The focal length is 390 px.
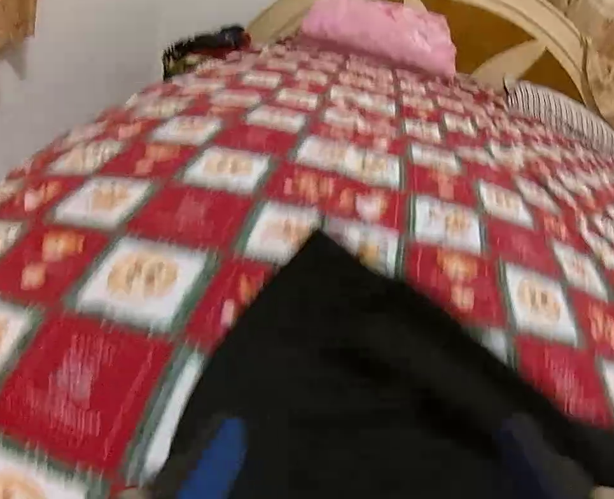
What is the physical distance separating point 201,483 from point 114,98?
5.803ft

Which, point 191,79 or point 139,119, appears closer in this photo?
point 139,119

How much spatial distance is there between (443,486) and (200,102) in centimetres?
60.3

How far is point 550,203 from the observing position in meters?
0.514

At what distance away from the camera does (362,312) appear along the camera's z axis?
0.822ft

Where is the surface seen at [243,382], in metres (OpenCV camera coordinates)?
(-0.037, 0.072, 0.206)

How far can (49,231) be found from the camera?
0.283 m

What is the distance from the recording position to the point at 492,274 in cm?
33.2

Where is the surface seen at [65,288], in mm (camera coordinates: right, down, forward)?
(-173, 20, 239)

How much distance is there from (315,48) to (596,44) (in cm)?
135.4

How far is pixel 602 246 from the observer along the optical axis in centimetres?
44.6

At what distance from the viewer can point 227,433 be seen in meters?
0.100

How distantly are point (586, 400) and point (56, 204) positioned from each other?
1.588ft

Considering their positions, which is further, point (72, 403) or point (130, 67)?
point (130, 67)

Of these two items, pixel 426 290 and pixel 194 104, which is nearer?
pixel 426 290

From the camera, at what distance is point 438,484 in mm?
167

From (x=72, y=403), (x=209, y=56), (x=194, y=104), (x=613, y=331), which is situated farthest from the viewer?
(x=209, y=56)

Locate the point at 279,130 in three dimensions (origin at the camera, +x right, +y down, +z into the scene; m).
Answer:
(-0.040, -0.162, 0.516)

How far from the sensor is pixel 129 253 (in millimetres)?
276

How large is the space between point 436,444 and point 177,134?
0.443 m

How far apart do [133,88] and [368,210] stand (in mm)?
1642

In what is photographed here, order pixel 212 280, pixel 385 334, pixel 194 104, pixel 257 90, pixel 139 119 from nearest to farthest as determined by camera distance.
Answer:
pixel 385 334 < pixel 212 280 < pixel 139 119 < pixel 194 104 < pixel 257 90

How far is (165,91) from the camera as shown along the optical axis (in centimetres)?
62.9
